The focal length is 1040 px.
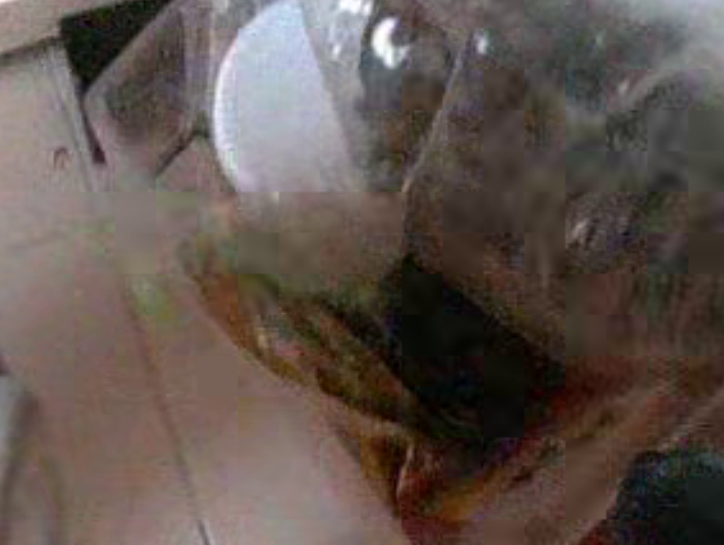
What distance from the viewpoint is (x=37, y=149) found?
20.74 inches

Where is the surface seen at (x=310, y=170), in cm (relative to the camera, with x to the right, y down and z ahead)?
(-1.4, -2.6, 27.2)

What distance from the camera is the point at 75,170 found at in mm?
528

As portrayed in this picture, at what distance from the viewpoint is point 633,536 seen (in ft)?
0.341

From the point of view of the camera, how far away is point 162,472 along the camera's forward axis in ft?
1.662

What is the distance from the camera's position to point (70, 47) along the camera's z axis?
47.3 centimetres

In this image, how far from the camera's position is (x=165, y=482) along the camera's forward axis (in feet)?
1.659

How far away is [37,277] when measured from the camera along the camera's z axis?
51.6cm

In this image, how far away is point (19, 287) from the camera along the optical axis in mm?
513

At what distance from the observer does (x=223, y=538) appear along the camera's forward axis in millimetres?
501

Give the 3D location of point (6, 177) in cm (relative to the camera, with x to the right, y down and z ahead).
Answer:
(-18.4, -4.9, 52.2)
